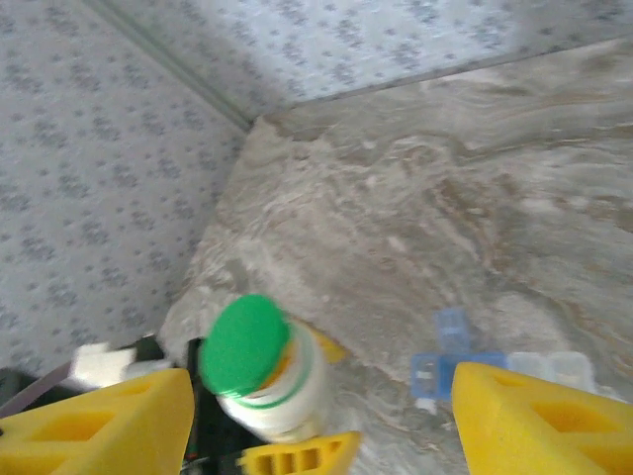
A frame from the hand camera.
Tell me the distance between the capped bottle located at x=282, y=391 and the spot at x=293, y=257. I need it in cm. ~41.9 cm
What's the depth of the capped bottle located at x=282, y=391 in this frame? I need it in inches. ~5.9 in
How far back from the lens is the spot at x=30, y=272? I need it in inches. ~24.2 in
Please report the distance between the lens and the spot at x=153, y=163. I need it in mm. ~746 mm
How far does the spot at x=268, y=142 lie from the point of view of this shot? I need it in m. ~0.754 m
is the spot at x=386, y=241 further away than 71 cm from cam No
